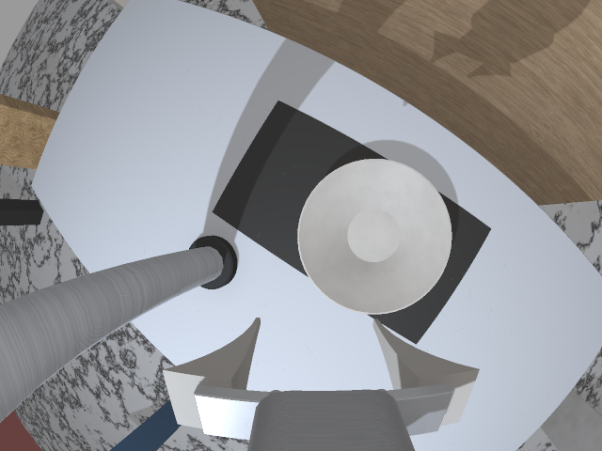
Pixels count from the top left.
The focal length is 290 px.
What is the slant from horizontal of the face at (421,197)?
About 39 deg
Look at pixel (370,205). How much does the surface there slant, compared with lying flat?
About 35 deg
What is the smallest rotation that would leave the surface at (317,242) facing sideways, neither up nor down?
About 51 deg
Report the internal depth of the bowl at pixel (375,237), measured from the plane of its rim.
About 5.1 cm
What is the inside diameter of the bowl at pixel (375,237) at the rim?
About 20.7 cm
